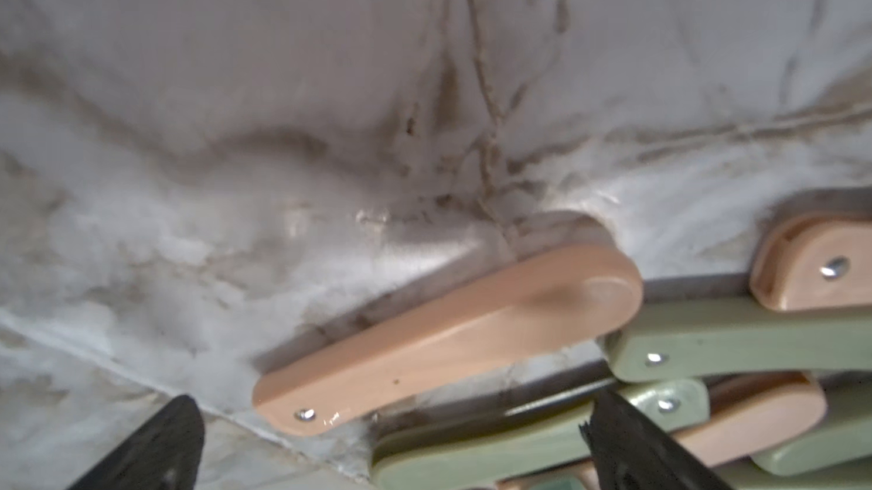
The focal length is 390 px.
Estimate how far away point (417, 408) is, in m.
0.12
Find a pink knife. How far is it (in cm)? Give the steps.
Position in the image: (449, 341)
Endpoints: (252, 404), (638, 271)
Size in the image = √((638 - 252)² + (404 - 271)²) = 408 px
Actual size ≈ 9.8 cm
Distance = focal length · actual size / size in the image = 390 · 9.8 / 408 = 9.4 cm
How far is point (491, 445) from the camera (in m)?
0.12
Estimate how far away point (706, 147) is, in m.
0.08
